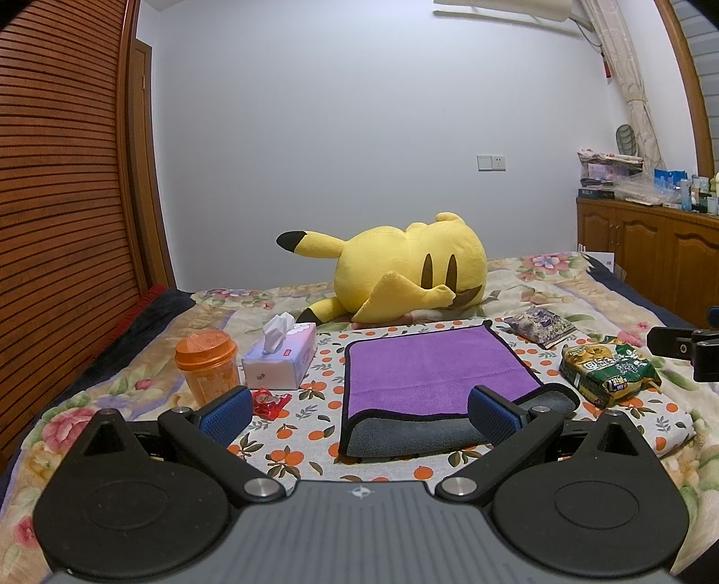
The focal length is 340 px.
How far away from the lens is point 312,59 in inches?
58.29

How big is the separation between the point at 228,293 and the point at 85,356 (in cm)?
55.0

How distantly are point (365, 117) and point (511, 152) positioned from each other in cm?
85.7

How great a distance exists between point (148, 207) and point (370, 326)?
162.1 cm

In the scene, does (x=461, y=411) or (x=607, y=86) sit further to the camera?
(x=607, y=86)

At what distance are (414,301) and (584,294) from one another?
0.539 m

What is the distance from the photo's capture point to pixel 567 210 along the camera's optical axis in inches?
68.76

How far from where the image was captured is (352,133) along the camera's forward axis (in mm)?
1639

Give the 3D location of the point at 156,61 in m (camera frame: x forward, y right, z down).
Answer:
(1.397, -1.348, -1.624)

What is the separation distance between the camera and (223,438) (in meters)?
0.111

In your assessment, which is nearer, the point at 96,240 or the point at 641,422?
the point at 641,422

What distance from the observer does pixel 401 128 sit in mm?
1631

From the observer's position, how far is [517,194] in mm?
1734

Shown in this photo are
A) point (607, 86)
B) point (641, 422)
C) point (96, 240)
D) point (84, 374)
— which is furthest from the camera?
point (607, 86)

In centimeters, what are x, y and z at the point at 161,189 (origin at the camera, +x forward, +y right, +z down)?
(170.5, -124.9, -75.3)

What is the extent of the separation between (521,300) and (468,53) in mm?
1617

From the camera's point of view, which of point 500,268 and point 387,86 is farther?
point 387,86

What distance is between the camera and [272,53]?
1.455m

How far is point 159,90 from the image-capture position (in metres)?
1.478

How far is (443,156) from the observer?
1.679m

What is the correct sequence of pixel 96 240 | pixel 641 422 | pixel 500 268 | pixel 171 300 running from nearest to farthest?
pixel 641 422, pixel 96 240, pixel 171 300, pixel 500 268

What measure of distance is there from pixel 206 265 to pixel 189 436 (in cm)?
203.9

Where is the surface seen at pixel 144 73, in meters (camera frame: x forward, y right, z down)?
(1.334, -1.356, -1.476)
